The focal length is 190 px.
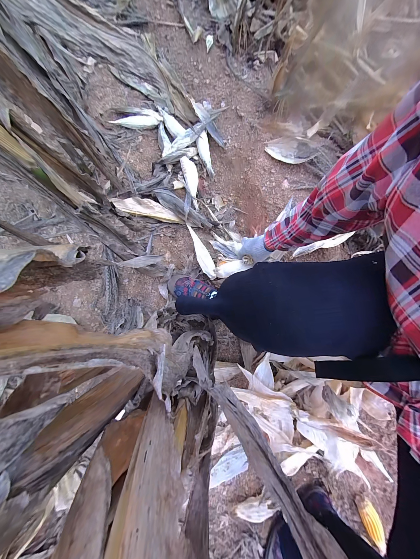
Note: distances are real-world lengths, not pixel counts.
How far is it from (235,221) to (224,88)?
1.783 ft

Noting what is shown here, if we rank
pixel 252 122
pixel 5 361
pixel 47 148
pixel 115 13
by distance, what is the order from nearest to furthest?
pixel 5 361 < pixel 47 148 < pixel 252 122 < pixel 115 13

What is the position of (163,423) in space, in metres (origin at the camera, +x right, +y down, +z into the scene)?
(-0.033, 0.103, 0.136)

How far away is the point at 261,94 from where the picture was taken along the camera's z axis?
2.492 feet

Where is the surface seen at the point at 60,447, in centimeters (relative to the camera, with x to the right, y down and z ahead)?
(-7.6, 8.6, 9.7)

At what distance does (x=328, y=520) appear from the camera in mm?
488

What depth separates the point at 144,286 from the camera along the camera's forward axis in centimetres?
62.0

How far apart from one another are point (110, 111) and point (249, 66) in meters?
0.596

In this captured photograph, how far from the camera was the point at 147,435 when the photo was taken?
12.0 cm

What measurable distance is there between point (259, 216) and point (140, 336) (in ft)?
2.191

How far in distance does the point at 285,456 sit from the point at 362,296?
1.674 feet

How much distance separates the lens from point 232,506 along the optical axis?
538 millimetres

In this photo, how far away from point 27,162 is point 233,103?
2.712 ft

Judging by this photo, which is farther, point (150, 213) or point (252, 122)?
point (252, 122)

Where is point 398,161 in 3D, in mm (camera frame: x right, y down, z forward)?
(186, -117, 188)

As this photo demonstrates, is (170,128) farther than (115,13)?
No

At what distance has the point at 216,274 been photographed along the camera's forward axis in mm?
647

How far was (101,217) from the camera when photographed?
37.7cm

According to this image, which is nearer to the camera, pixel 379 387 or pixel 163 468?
pixel 163 468

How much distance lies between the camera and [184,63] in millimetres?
817

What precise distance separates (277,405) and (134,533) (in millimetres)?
597

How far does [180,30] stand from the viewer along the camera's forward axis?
31.68 inches

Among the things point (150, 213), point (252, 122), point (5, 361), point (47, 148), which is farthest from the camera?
point (252, 122)
